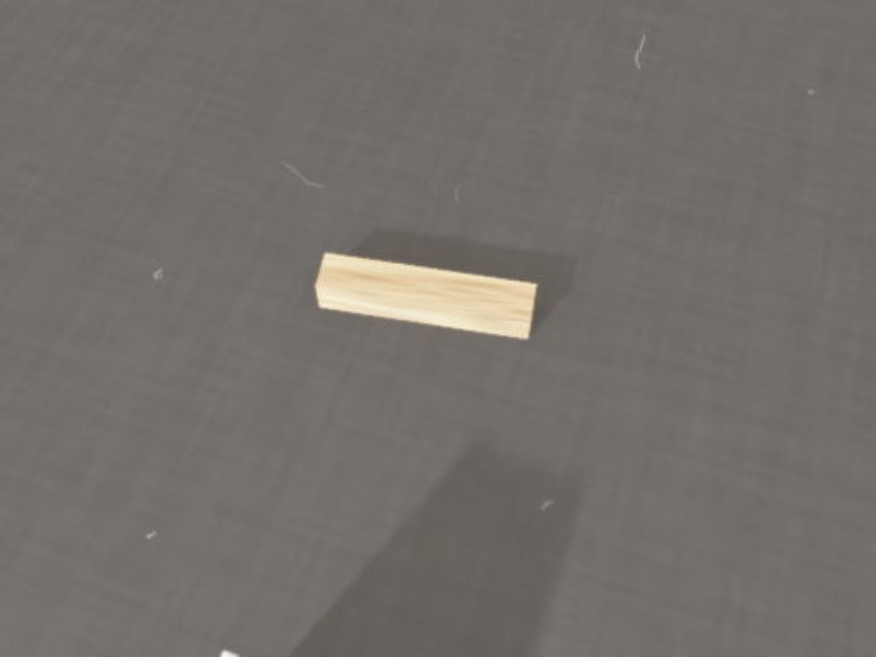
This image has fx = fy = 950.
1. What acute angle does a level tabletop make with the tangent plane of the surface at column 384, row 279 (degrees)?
roughly 0°
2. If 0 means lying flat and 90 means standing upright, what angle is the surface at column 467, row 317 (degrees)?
roughly 89°
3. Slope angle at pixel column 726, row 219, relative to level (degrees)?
roughly 0°
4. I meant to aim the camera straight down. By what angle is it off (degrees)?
roughly 31°
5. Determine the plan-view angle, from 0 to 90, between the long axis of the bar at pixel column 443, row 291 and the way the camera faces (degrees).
roughly 80°
